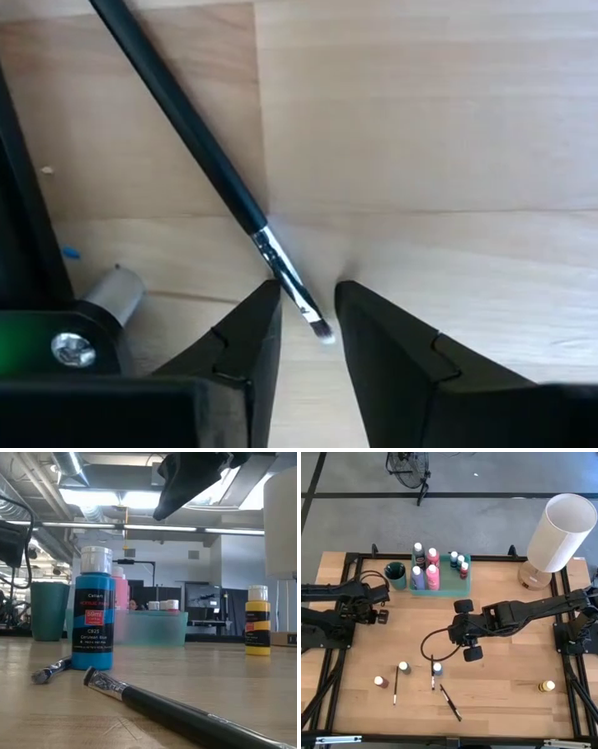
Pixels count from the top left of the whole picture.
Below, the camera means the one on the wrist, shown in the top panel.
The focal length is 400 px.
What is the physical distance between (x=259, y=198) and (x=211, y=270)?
0.025m

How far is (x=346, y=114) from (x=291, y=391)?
0.084 meters

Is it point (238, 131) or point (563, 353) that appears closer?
point (238, 131)

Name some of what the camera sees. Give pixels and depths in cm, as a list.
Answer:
- paintbrush [227,188]: 9.1 cm

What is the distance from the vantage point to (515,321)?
0.107m

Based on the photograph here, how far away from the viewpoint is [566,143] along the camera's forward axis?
8.6 cm

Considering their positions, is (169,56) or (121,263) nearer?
(169,56)

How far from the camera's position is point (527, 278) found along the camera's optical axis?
0.332ft

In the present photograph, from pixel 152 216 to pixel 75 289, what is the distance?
3.5 centimetres

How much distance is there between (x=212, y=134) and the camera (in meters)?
0.088

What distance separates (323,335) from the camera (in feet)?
0.362

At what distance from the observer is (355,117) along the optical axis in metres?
0.085

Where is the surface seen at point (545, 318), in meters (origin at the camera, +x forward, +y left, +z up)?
(0.106, -0.063, -0.024)

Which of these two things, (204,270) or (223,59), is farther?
(204,270)

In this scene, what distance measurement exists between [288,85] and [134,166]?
0.040 m

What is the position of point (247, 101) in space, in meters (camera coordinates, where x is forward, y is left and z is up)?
(0.084, 0.011, 0.026)

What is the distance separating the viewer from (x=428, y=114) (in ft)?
0.277

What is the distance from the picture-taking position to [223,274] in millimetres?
104
